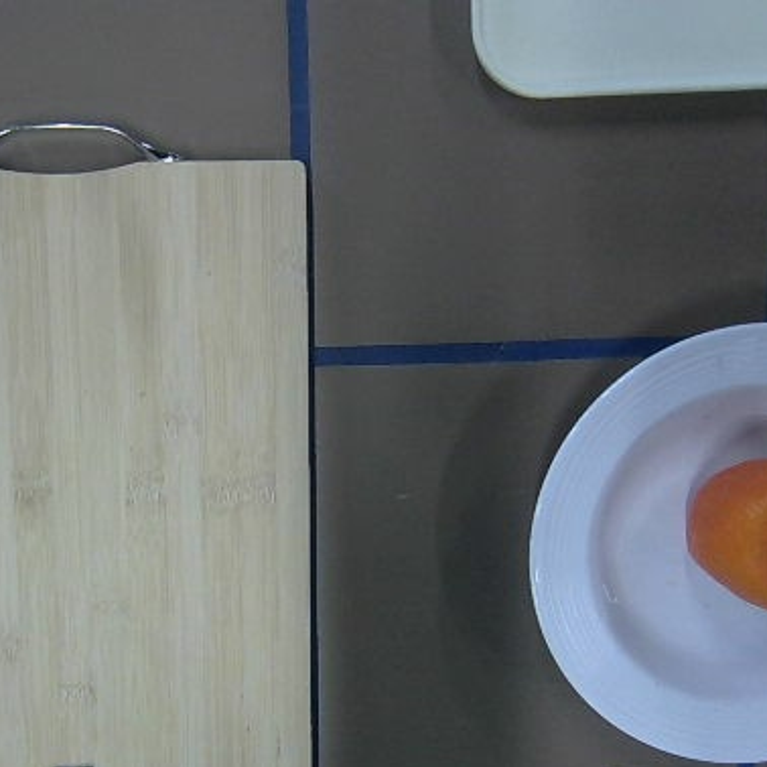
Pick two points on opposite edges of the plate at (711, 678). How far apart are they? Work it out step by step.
True size ≈ 22.6 cm
Edge pixels: (727, 327), (727, 761)
Size in the image = 761 − 327 = 434 px
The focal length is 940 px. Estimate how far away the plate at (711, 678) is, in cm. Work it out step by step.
Distance from the camera = focal length × true size ÷ size in the image = 940 × 22.6 ÷ 434 = 48.9 cm
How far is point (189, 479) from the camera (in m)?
0.477
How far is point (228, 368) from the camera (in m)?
0.469
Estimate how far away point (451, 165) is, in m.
0.467
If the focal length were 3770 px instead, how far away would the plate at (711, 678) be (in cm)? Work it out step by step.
Distance from the camera = focal length × true size ÷ size in the image = 3770 × 22.6 ÷ 434 = 196.3 cm
